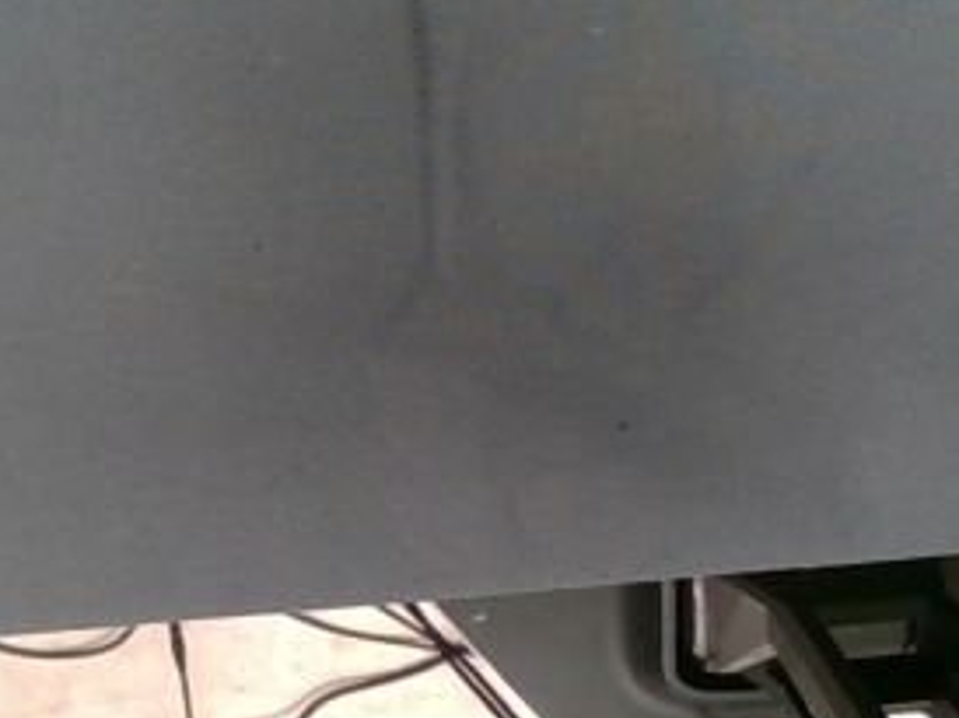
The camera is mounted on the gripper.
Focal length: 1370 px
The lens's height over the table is 0.220 meters.
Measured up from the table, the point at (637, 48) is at 0.000 meters.
